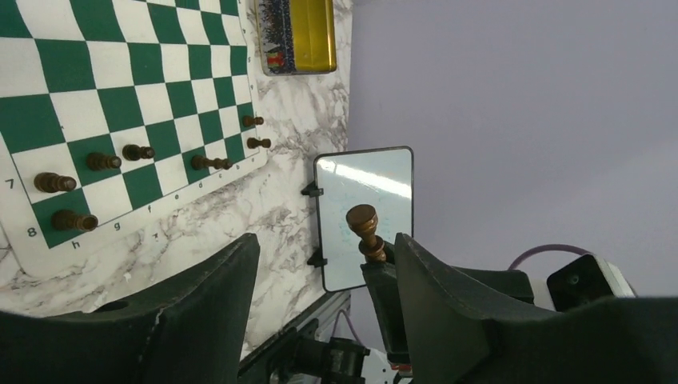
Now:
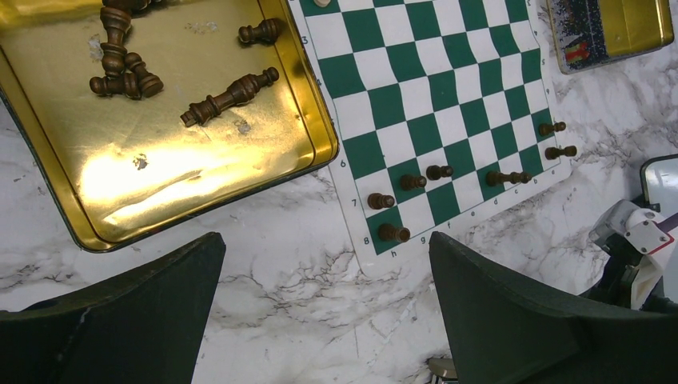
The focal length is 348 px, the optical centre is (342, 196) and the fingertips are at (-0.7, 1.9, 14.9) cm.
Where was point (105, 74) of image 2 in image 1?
out of view
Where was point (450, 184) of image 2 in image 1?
[152, 166]
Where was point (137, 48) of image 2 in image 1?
out of view
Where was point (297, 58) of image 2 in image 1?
out of view
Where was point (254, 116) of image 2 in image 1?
out of view
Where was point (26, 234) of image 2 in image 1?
out of view
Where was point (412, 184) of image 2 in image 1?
[102, 164]
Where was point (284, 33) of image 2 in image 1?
out of view
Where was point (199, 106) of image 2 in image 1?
out of view
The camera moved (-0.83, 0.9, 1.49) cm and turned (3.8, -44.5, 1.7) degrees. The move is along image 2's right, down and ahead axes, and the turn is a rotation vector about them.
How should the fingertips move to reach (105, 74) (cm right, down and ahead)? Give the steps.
Same point in image 1: out of view, so can't triangulate
Depth by eye ≈ 22.7 cm
Right of the camera ≈ -15.7 cm
Down from the camera ≈ -8.0 cm
From the fingertips = (right, down, depth) - fingertips = (-15.7, -8.0, 22.7) - (-0.7, 1.9, 14.9) = (-15.0, -9.9, 7.8) cm
Would closing now pinch that exact spot? no
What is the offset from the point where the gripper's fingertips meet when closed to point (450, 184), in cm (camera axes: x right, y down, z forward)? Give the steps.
Same point in image 1: (152, 166)
Lens distortion: small
Without the rotation = (152, 166) rotated by (-3.8, 44.5, -1.7) degrees = (441, 193)
Parallax in x = 441 - 450 = -9 px, too small to triangulate
Depth by eye ≈ 36.6 cm
Right of the camera = (x - centre x) * depth / focal length = (450 - 342) * 36.6 / 348 = 11.4 cm
Down from the camera = (y - centre y) * depth / focal length = (184 - 196) * 36.6 / 348 = -1.3 cm
From the fingertips = (right, down, depth) - fingertips = (11.4, -1.3, 36.6) - (-0.7, 1.9, 14.9) = (12.1, -3.2, 21.7) cm
Would closing now pinch that exact spot? no
